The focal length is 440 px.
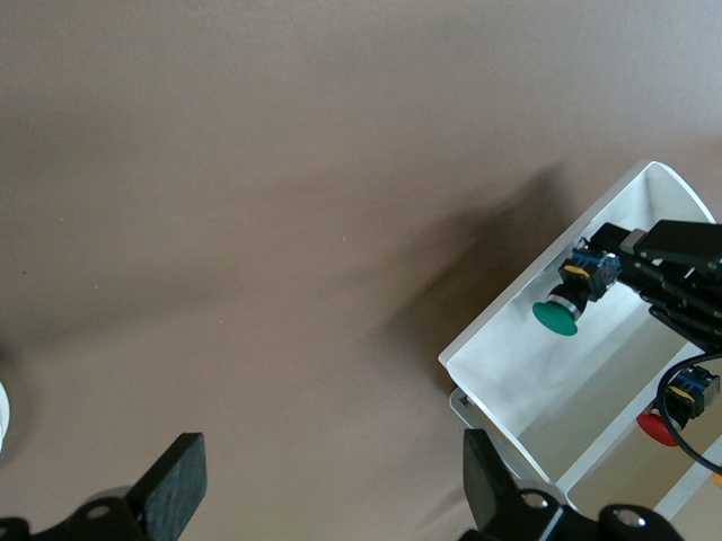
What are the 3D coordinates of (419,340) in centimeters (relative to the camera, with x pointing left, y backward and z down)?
(-5.8, -46.1, 6.9)

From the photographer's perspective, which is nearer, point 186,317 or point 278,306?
point 186,317

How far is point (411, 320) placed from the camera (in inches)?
17.44

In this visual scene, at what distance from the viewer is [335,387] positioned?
1.425ft

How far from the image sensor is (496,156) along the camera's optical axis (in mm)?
399

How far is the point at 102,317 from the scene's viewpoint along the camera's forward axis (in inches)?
11.89

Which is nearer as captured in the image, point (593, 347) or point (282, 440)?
point (282, 440)

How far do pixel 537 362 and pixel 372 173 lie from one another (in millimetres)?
257

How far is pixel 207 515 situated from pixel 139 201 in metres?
0.324

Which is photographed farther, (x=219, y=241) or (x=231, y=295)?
(x=231, y=295)

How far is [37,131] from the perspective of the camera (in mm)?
240

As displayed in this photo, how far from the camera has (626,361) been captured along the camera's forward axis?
0.451 meters

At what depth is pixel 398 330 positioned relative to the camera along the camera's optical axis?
0.442 metres

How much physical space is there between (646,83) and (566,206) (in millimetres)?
144

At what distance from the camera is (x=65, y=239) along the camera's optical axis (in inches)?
10.66

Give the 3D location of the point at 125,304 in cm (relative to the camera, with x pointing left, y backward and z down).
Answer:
(16.8, -30.5, 2.1)

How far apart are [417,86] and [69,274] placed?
10.93 inches
